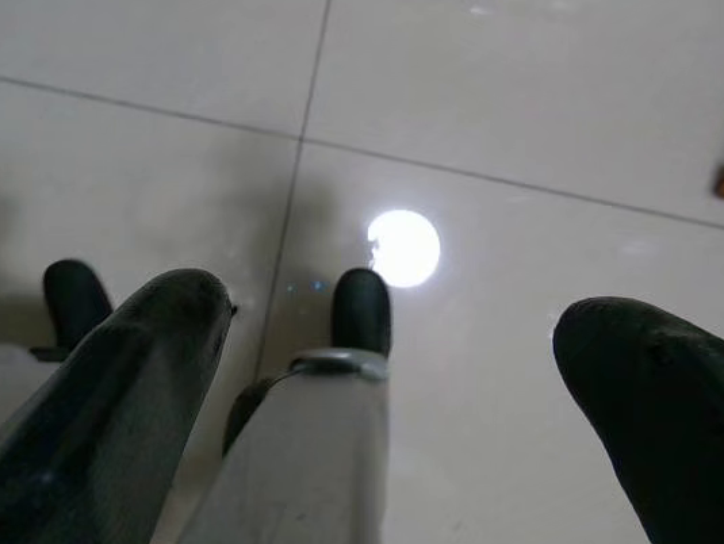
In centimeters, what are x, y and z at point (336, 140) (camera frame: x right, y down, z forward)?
(-3.1, -15.4, 63.3)

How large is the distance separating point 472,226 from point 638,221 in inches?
7.53

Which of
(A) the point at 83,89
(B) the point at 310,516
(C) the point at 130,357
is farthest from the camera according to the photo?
(A) the point at 83,89

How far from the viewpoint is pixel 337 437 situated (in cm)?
21.7

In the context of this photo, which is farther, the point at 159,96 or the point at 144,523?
the point at 159,96

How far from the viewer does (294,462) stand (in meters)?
0.195

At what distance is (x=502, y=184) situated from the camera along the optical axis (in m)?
0.639

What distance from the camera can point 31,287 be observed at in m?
0.645

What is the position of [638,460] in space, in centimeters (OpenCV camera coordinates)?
(4.1, 2.8, 8.1)

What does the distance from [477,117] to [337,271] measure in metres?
0.240

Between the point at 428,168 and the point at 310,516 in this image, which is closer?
the point at 310,516

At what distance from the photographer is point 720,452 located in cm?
6.5

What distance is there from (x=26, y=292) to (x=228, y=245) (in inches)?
9.88

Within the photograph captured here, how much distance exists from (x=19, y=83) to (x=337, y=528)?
680mm

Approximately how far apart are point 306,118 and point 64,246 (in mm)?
327

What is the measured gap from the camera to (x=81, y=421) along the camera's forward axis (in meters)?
0.060

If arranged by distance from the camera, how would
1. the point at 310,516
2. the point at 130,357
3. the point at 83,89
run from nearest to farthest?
the point at 130,357, the point at 310,516, the point at 83,89

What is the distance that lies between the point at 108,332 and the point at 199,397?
27 millimetres

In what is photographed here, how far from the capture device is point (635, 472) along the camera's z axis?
82mm

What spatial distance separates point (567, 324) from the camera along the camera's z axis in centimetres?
10.2

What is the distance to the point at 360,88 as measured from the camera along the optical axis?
634mm

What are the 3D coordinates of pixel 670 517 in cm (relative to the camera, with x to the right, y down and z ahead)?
(4.2, 3.3, 7.4)
